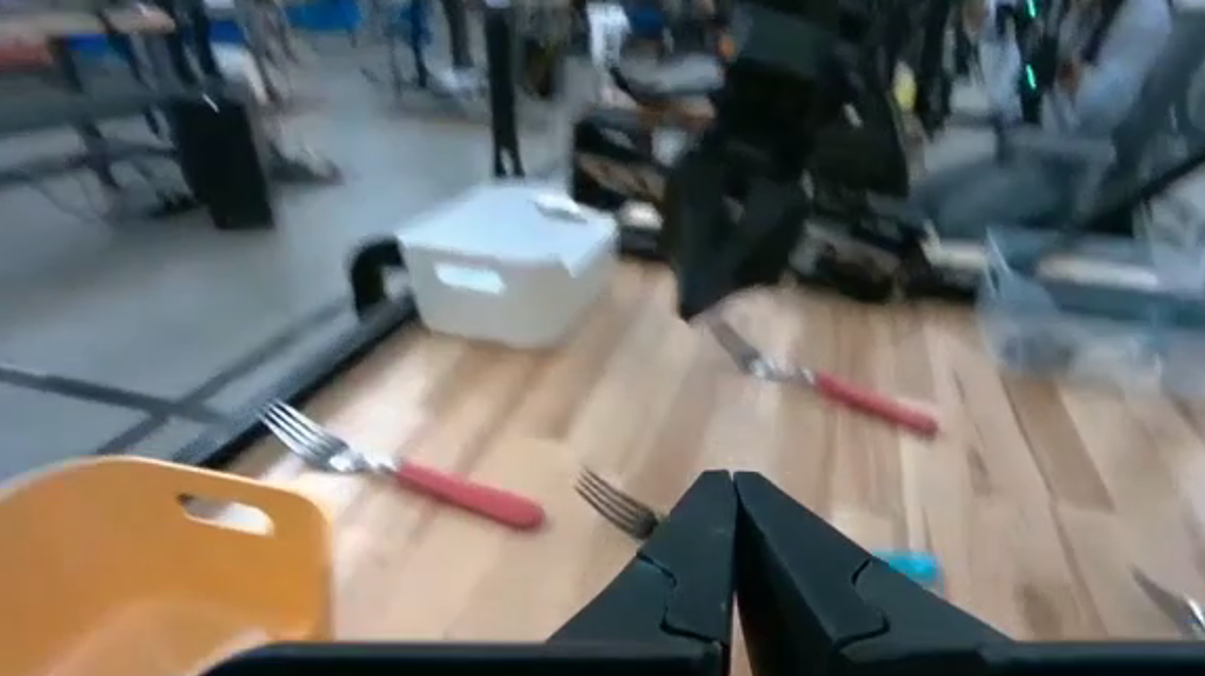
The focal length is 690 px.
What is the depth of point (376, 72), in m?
4.983
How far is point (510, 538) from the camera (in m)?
0.376
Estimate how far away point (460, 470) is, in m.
0.422
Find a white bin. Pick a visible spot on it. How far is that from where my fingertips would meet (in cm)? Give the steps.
Where the fingertips would meet: pixel (738, 506), depth ≈ 11.0 cm
White bin: pixel (512, 257), depth ≈ 51.2 cm
Ahead = object depth - fingertip depth = 51.2 - 11.0 = 40.2 cm
Right of the fingertips ≈ -13.2 cm
Down from the fingertips ≈ -11.6 cm
Total distance = √(ahead² + right² + down²) = √(40.2² + (-13.2)² + (-11.6)²) = 43.9 cm
